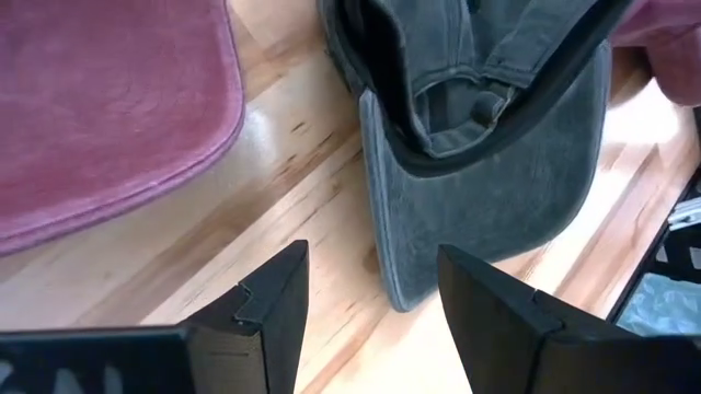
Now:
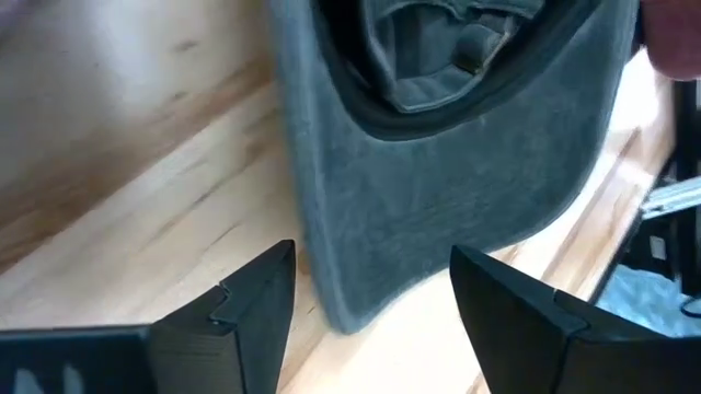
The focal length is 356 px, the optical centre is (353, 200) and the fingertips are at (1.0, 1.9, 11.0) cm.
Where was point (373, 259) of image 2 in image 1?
[418, 261]
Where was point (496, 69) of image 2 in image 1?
[504, 122]
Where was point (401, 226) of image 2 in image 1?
[437, 237]
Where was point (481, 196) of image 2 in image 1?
[498, 214]
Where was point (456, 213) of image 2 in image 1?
[479, 227]
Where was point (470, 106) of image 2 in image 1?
[486, 148]
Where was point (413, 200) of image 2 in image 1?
[445, 219]
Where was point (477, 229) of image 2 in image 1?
[497, 239]
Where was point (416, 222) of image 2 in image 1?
[448, 234]
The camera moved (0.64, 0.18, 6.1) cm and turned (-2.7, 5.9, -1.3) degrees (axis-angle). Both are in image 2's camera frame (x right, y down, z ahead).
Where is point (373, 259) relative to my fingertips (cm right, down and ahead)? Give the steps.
Match in image 1: (418, 261)
Lens distortion: small
With the camera's turn undone = (418, 261) rotated by (2.7, -5.9, 1.3) degrees = (379, 244)
Parallax in y = 244 - 259 = -15 px
Pixels from centre = 244 - 200 = 44 px
Depth = (focal length * move down - pixels from centre * move ahead) / parallax = (356 * 0.18 - 44 * 6.1) / (-15) = (64.08 - 268.4) / (-15) = -204.32 / (-15) = 13.6 cm
Right of the camera = (x - centre x) * depth / focal length = (373 - 353) * 13.6 / 356 = 0.8 cm
Down from the camera = (y - centre y) * depth / focal length = (259 - 200) * 13.6 / 356 = 2.3 cm
From the fingertips = (right, down, depth) - fingertips = (0.8, 2.3, 13.6) - (1.0, 1.9, 11.0) = (-0.2, 0.4, 2.6) cm
Would closing now pinch that exact spot? no
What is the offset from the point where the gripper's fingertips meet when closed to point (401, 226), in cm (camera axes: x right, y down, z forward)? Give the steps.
Match in image 1: (437, 237)
Lens distortion: small
With the camera's turn undone = (437, 237) rotated by (2.7, -5.9, 1.3) degrees = (398, 221)
Parallax in y = 221 - 226 = -5 px, too small to triangulate
Depth by eye: about 14.6 cm
Right of the camera = (x - centre x) * depth / focal length = (401 - 353) * 14.6 / 356 = 2.0 cm
Down from the camera = (y - centre y) * depth / focal length = (226 - 200) * 14.6 / 356 = 1.1 cm
From the fingertips = (right, down, depth) - fingertips = (2.0, 1.1, 14.6) - (1.0, 1.9, 11.0) = (1.0, -0.8, 3.6) cm
Would closing now pinch that exact spot? no
